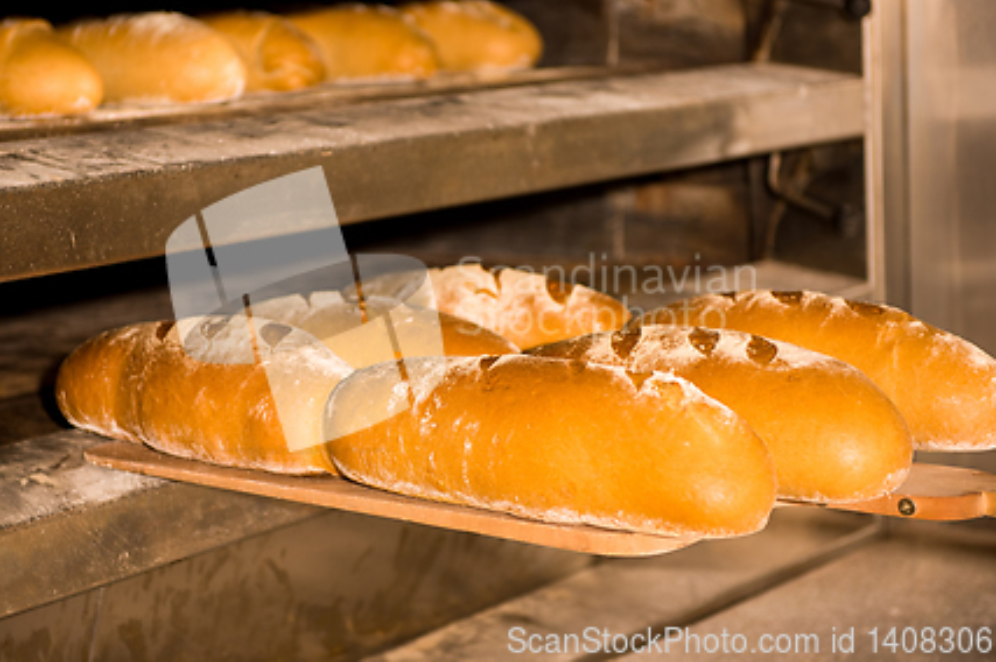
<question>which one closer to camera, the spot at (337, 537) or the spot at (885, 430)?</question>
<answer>spot at (885, 430)</answer>
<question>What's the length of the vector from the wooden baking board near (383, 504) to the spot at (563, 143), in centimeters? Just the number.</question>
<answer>46.9</answer>
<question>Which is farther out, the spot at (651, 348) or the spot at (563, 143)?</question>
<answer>spot at (563, 143)</answer>
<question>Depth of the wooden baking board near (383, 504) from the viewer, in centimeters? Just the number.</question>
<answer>106.8</answer>
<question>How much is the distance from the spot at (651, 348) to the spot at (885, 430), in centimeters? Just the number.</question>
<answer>16.8</answer>
